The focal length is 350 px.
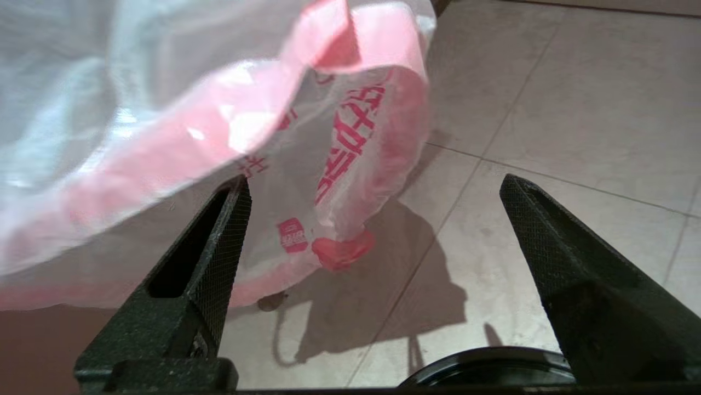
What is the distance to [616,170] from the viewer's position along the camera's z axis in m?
0.59

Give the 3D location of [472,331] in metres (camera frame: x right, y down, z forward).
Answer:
(0.187, 0.204, 0.535)

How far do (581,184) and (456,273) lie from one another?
26.4 centimetres

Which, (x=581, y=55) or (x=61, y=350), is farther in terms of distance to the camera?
(x=581, y=55)

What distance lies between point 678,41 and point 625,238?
0.48 meters

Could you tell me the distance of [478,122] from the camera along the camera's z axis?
76.5 centimetres

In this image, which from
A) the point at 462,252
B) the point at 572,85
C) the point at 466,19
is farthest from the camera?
the point at 466,19

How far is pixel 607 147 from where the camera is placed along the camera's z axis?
24.60 inches

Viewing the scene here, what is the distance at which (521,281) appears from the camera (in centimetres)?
54.6

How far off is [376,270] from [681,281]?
0.44 metres

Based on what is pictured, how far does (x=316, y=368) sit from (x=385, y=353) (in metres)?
0.12

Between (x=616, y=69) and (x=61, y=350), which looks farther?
(x=616, y=69)

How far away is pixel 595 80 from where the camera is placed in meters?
0.72

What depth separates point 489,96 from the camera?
79.6cm

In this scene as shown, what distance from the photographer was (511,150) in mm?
692

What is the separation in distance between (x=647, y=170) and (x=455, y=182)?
307 mm

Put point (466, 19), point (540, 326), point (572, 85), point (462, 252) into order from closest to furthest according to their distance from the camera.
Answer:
point (540, 326) < point (462, 252) < point (572, 85) < point (466, 19)

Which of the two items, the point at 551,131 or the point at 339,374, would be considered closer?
the point at 339,374

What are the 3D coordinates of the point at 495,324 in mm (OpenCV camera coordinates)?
(220, 190, 527)

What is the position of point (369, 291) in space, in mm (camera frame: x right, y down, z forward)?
(36, 168, 635)

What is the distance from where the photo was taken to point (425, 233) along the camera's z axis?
656 mm

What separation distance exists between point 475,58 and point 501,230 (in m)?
0.50

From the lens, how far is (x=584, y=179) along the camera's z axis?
0.60 metres
